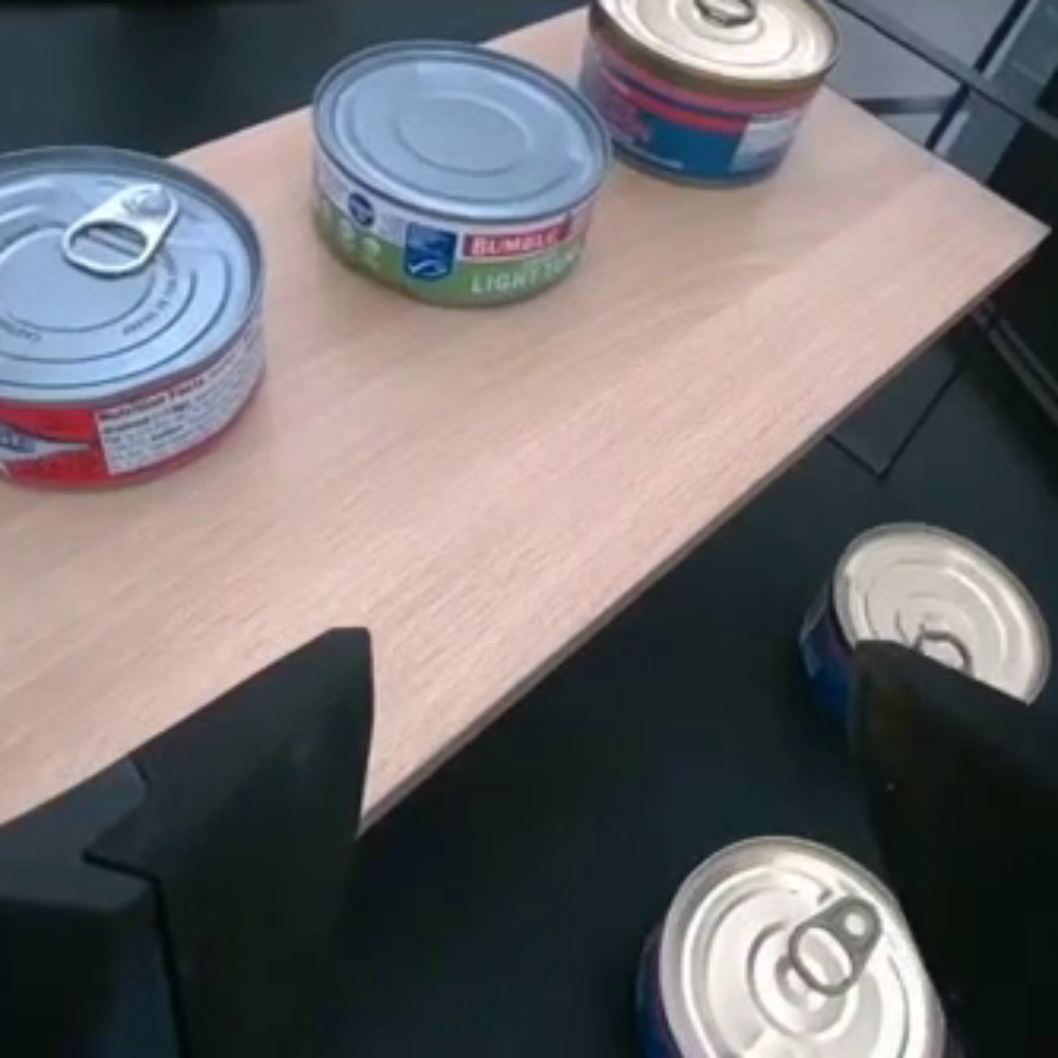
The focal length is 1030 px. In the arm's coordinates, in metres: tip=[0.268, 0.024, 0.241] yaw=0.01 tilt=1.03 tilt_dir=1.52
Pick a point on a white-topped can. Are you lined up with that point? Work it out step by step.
White-topped can: pixel (783, 977)
Going straight down, the gripper lands at: (521, 946)
Offset right in the picture ≈ 0.088 m
Offset up in the picture ≈ 0.022 m (measured in the arm's xy plane; from this camera angle, the point appears below the landing spot)
Picture right, in the arm's axes = (cos(yaw), sin(yaw)) = (cos(0.01), sin(0.01)) = (1.000, 0.010)
Picture up, in the arm's axes = (-sin(yaw), cos(yaw)) = (-0.010, 1.000)
Move = offset right × picture right + offset up × picture up = 0.088 × (1.000, 0.010) + 0.022 × (-0.010, 1.000) = (0.088, 0.023) m
New position = tip + move = (0.268, 0.024) + (0.088, 0.023) = (0.356, 0.047) m
Length of the move = √(0.088² + 0.023²) = 0.091 m
Lined up (within 0.02 m)? 0.091 ≥ 0.02, so no
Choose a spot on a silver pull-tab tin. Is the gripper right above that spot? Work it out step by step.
Silver pull-tab tin: pixel (121, 232)
Going straight down, the gripper lands at: (521, 946)
Offset right in the picture ≈ -0.101 m
Offset up in the picture ≈ 0.152 m
Picture right, in the arm's axes = (cos(yaw), sin(yaw)) = (cos(0.01), sin(0.01)) = (1.000, 0.010)
Picture up, in the arm's axes = (-sin(yaw), cos(yaw)) = (-0.010, 1.000)
Move = offset right × picture right + offset up × picture up = -0.101 × (1.000, 0.010) + 0.152 × (-0.010, 1.000) = (-0.103, 0.151) m
New position = tip + move = (0.268, 0.024) + (-0.103, 0.151) = (0.165, 0.175) m
Length of the move = √((-0.103)² + 0.151²) = 0.183 m
Lined up (within 0.02 m)? 0.183 ≥ 0.02, so no
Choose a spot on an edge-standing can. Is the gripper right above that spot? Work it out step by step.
Edge-standing can: pixel (64, 274)
Going straight down, the gripper lands at: (521, 946)
Offset right in the picture ≈ -0.111 m
Offset up in the picture ≈ 0.135 m
Picture right, in the arm's axes = (cos(yaw), sin(yaw)) = (cos(0.01), sin(0.01)) = (1.000, 0.010)
Picture up, in the arm's axes = (-sin(yaw), cos(yaw)) = (-0.010, 1.000)
Move = offset right × picture right + offset up × picture up = -0.111 × (1.000, 0.010) + 0.135 × (-0.010, 1.000) = (-0.112, 0.134) m
New position = tip + move = (0.268, 0.024) + (-0.112, 0.134) = (0.156, 0.158) m
Length of the move = √((-0.112)² + 0.134²) = 0.175 m
Lined up (within 0.02 m)? 0.175 ≥ 0.02, so no
